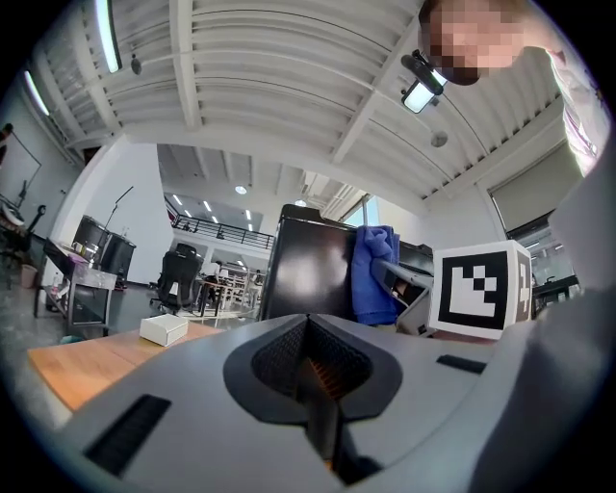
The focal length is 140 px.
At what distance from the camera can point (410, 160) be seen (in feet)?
5.299

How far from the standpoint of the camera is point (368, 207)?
4.534m

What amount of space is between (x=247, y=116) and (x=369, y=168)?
177.0 cm

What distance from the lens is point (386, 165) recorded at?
1798 millimetres

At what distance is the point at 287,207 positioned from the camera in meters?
0.241

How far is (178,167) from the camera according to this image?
350.2 centimetres

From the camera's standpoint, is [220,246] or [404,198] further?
[220,246]

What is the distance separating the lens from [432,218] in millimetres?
2037

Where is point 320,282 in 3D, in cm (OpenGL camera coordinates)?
(2.1, -5.8, -21.3)

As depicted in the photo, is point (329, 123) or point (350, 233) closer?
point (350, 233)

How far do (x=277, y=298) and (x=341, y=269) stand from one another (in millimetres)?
109

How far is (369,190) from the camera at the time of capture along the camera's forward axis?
1977 mm

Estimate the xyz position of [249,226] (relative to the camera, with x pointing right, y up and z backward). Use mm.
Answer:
(-2145, 662, -5342)

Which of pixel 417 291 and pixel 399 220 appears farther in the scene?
pixel 399 220

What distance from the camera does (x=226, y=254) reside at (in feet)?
16.147

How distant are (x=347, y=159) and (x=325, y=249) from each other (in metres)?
2.035

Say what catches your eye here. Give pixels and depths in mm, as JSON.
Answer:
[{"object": "office chair", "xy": [177, 280], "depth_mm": 1477}, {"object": "fridge", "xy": [303, 274], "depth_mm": 211}, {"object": "cloth", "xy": [373, 274], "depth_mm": 206}]

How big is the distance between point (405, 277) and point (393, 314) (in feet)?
0.263
